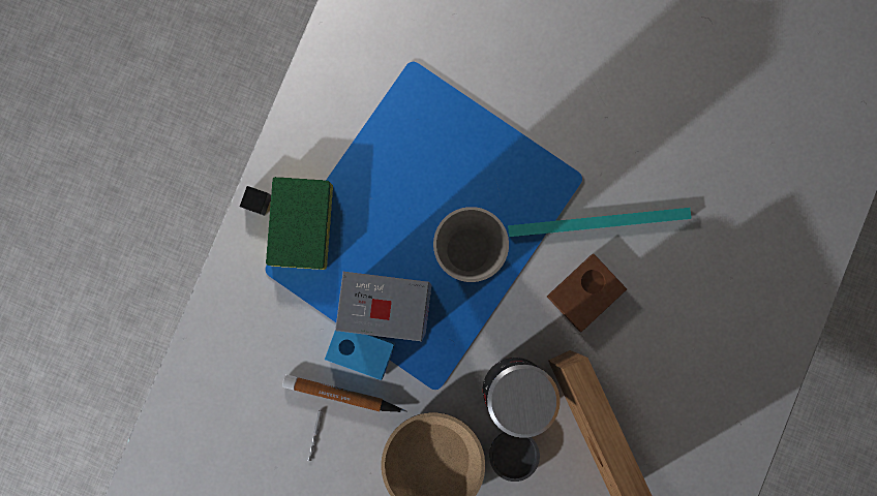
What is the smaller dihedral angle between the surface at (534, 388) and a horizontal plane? Roughly 0°.
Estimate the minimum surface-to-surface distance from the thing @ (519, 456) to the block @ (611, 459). Roughly 5 cm.
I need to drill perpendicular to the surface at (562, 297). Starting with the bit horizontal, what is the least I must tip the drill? Roughly 90°.
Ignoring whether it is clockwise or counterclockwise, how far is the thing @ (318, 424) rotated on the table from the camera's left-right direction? Roughly 78°.
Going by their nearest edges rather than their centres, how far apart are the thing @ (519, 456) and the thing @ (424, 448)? Roughly 1 cm.
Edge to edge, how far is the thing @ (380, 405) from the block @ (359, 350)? Roughly 2 cm.
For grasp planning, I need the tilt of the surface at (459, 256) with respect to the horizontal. Roughly 0°.
